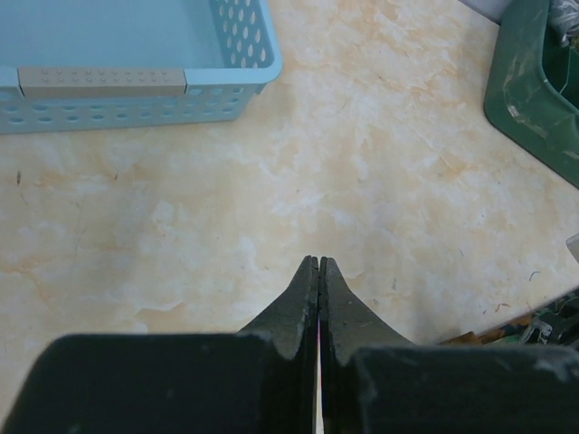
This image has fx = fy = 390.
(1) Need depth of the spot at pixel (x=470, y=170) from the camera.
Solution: It's roughly 41.5cm from the lens.
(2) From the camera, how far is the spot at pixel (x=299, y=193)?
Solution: Depth: 33.2cm.
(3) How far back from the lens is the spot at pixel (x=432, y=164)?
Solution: The depth is 39.6cm.
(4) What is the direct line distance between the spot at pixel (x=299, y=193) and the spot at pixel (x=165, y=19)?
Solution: My estimate is 18.2cm.
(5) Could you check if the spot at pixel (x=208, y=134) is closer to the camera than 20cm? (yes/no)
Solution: no
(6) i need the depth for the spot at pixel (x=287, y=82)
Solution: Depth: 35.7cm.
